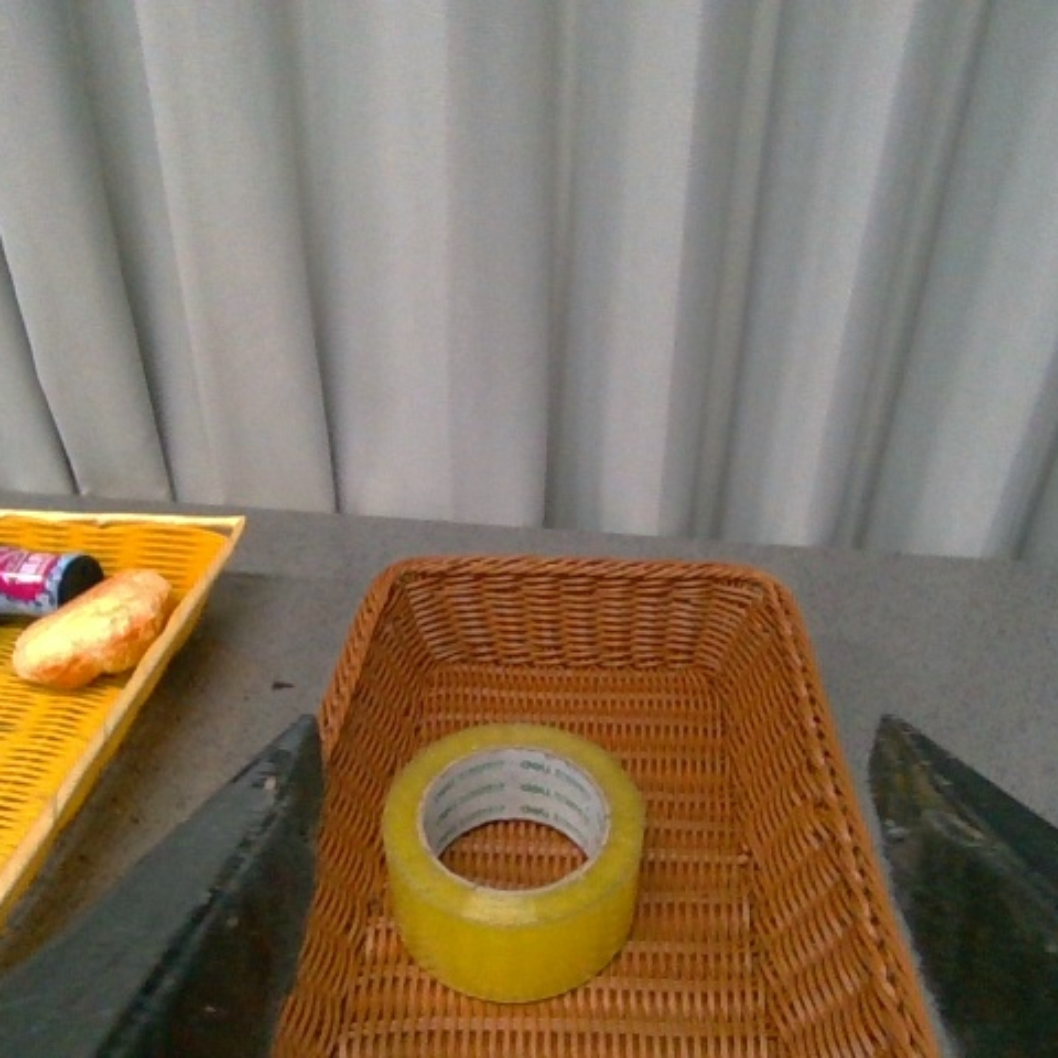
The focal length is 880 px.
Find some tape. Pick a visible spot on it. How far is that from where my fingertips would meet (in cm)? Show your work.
Where the fingertips would meet: at (577, 737), depth ≈ 10.0 cm
Tape: at (512, 922), depth ≈ 32.9 cm
Forward = object depth - fingertip depth = 32.9 - 10.0 = 22.9 cm
Right of the fingertips ≈ -0.6 cm
Down from the fingertips ≈ 12.1 cm
Straight-line distance = √(forward² + right² + down²) = √(22.9² + (-0.6)² + 12.1²) = 25.9 cm
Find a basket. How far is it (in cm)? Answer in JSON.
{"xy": [783, 871], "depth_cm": 38.0}
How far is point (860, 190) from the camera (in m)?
0.560
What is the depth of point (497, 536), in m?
0.700
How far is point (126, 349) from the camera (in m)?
0.674
